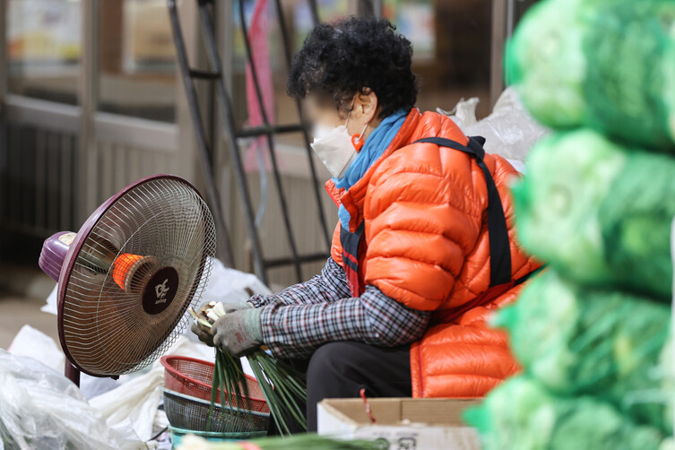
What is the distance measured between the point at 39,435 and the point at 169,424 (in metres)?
0.43

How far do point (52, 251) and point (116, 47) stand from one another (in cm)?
694

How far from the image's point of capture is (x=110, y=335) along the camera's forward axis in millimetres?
4344

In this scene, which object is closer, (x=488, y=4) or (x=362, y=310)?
(x=362, y=310)

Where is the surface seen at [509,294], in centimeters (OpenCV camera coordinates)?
(40, 16, 410)

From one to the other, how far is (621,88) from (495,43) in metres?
5.55

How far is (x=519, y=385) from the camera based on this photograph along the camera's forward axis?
251 cm

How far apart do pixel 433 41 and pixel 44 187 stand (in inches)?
192

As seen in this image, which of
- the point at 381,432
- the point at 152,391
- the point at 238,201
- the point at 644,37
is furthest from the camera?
the point at 238,201

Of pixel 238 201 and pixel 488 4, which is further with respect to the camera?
pixel 238 201

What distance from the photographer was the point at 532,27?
241cm

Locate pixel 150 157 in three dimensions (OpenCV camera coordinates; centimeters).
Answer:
(-113, -41, 1079)

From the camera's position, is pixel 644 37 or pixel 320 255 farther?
pixel 320 255

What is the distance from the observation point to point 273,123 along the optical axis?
944 centimetres

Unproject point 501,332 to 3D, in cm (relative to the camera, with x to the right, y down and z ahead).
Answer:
(36, 24, 396)

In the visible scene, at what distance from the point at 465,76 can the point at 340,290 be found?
3376 millimetres

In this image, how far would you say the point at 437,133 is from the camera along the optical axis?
4184 millimetres

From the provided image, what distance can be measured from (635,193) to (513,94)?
406 centimetres

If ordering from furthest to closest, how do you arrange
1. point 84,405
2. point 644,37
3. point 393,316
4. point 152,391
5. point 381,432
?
point 152,391 → point 84,405 → point 393,316 → point 381,432 → point 644,37

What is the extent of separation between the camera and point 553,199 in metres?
2.34

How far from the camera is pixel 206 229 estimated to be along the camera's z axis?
189 inches

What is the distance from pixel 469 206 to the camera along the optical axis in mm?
3947

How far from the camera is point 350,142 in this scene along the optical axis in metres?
4.32
